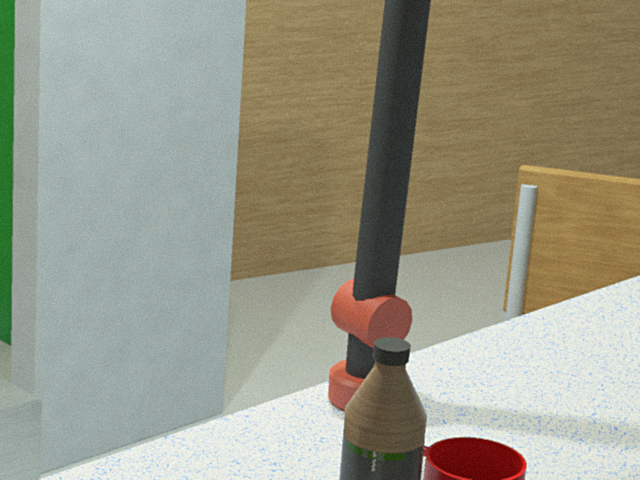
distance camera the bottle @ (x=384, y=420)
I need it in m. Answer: 1.27
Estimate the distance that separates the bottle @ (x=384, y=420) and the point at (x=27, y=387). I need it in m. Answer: 2.10
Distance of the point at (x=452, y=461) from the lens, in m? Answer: 1.42
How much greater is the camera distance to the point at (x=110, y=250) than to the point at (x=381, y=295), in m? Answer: 1.68
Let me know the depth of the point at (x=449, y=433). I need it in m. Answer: 1.60
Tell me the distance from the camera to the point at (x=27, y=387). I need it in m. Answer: 3.26
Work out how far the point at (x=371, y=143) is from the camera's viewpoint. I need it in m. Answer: 1.57
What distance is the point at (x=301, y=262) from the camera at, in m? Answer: 4.64
